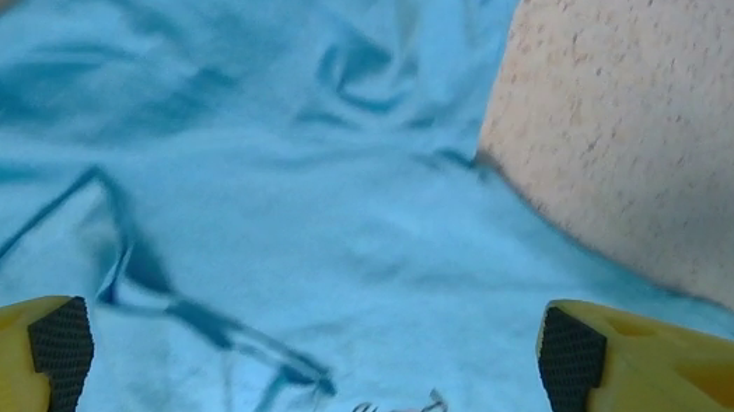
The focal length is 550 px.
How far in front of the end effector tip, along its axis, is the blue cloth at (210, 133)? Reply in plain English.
To be level with the blue cloth at (210, 133), the gripper must still advance 4.1 inches.
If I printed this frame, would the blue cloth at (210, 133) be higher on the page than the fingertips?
Yes.
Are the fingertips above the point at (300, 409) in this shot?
Yes.
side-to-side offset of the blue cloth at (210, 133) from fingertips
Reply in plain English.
Compared with the fingertips, the blue cloth at (210, 133) sits off to the side by 1.4 inches left.
